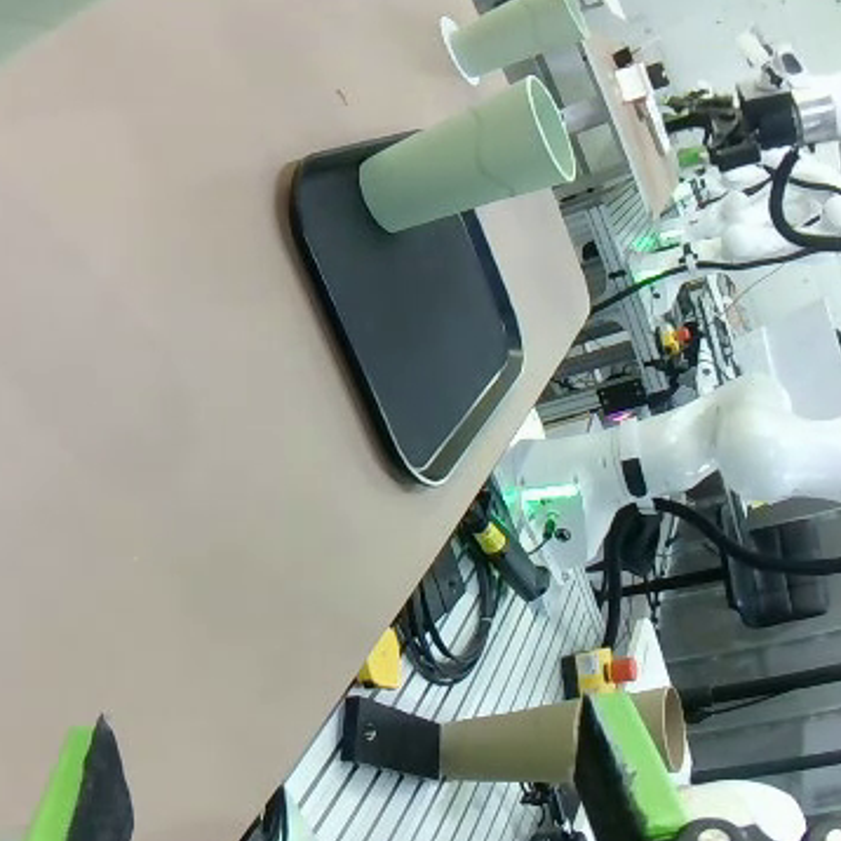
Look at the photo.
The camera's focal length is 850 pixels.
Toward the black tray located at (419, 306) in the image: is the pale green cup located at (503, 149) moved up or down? down
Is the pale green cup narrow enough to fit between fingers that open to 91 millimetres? yes
